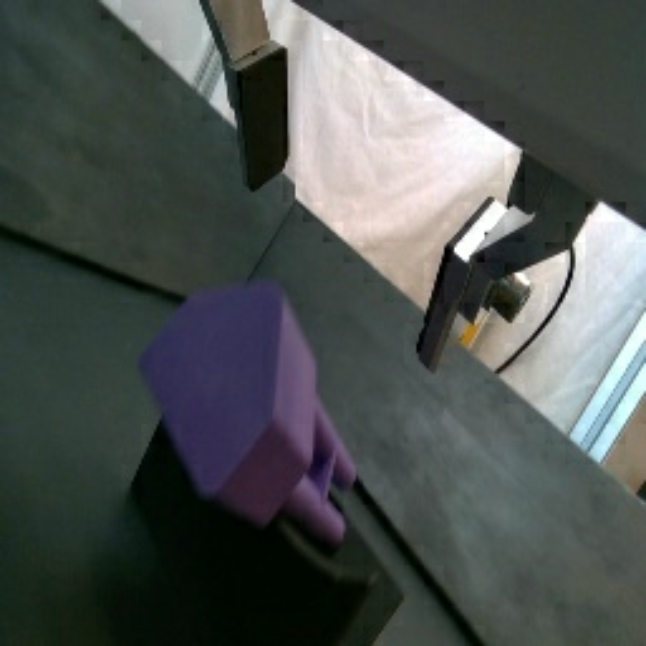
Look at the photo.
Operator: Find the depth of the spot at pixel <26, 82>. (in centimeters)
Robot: 32.7 cm
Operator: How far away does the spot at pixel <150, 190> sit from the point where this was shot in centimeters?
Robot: 41.9 cm
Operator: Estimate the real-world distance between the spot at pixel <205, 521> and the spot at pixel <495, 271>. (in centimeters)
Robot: 14.8 cm
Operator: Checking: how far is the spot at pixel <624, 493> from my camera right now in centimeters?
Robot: 38.0 cm
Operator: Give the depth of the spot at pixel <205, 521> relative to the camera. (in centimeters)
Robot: 18.1 cm
